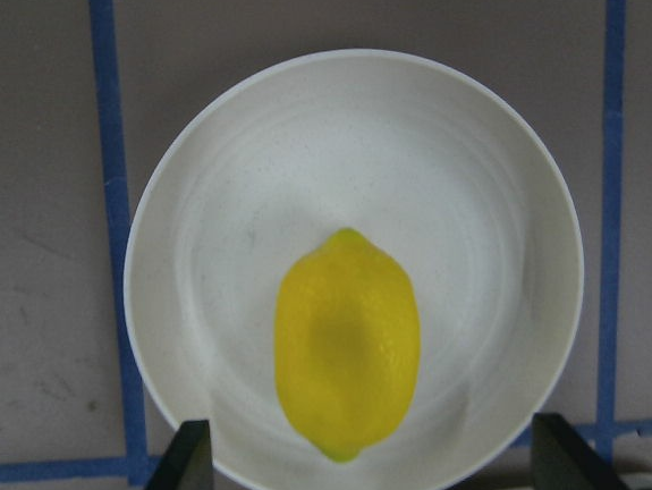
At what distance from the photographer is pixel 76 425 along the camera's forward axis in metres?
0.25

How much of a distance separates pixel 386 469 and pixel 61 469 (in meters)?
0.15

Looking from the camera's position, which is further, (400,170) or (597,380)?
(597,380)

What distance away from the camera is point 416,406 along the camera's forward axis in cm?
25.6

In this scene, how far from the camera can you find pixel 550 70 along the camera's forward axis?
0.24 meters

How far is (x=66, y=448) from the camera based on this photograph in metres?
0.25

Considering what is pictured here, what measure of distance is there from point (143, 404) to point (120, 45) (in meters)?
0.16

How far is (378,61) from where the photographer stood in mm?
213

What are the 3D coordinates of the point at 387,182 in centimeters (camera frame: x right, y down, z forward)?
(2.8, -2.9, 24.1)

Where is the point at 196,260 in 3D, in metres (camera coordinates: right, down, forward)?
(-0.058, 0.007, 0.236)

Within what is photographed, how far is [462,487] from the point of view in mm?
270

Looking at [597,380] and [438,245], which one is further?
[597,380]

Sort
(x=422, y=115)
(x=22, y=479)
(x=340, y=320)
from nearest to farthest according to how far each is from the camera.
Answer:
(x=340, y=320) → (x=422, y=115) → (x=22, y=479)

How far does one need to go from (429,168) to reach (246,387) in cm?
13.2

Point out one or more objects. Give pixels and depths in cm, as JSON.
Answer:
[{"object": "lemon", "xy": [347, 347], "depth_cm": 18.9}]

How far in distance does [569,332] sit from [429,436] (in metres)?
0.08

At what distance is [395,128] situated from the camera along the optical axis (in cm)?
23.5

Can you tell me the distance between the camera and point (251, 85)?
0.679 ft
